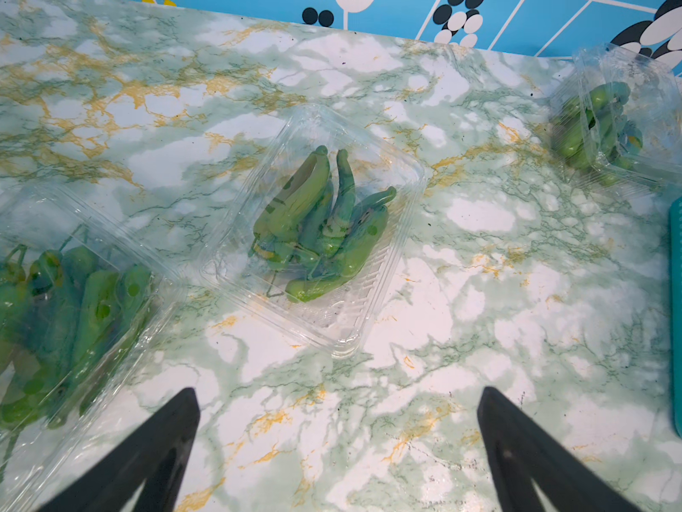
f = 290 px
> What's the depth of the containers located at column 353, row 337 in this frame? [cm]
27.1 centimetres
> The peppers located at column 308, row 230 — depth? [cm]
24.7 centimetres
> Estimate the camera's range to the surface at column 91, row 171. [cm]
25.6 centimetres
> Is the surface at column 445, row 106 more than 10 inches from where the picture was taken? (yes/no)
yes
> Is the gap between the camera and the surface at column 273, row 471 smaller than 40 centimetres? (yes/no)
yes
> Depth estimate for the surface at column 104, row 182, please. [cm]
25.6 centimetres
